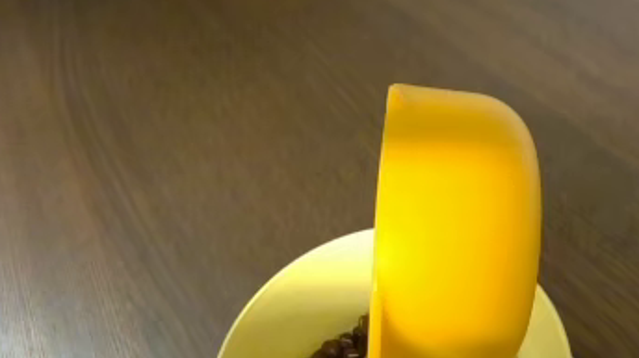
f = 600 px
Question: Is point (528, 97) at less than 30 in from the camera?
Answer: yes

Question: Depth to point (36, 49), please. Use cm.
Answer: The depth is 62.0 cm.

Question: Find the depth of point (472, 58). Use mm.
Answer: Roughly 428 mm from the viewpoint.

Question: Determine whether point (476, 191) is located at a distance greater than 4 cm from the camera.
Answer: yes

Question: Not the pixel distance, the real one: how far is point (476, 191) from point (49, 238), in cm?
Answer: About 37.9 cm, straight-line.

